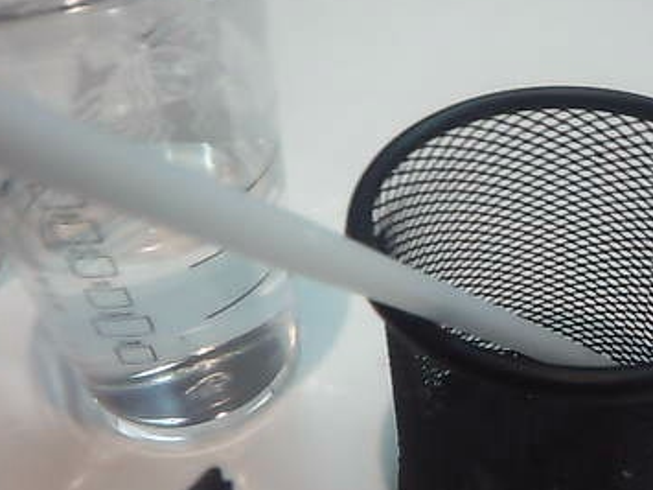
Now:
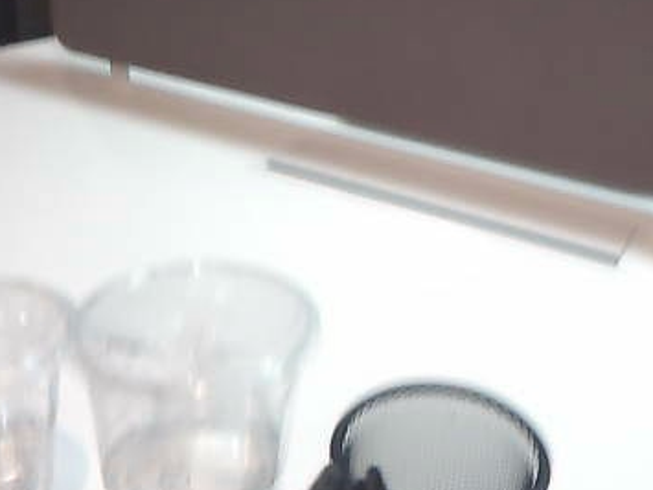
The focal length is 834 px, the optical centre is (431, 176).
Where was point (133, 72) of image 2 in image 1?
out of view
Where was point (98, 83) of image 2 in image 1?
out of view
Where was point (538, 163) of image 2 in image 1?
out of view
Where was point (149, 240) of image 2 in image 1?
out of view
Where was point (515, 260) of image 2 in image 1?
out of view
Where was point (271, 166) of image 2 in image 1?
out of view
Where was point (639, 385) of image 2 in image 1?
out of view
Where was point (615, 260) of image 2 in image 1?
out of view
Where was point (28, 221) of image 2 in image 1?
out of view
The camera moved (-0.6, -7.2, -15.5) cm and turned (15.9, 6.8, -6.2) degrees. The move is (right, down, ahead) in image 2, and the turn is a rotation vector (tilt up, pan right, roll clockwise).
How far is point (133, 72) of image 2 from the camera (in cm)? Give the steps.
In image 1: out of view, so can't triangulate
Depth: about 109.3 cm
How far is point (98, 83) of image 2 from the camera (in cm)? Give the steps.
In image 1: out of view, so can't triangulate
Depth: about 104.5 cm
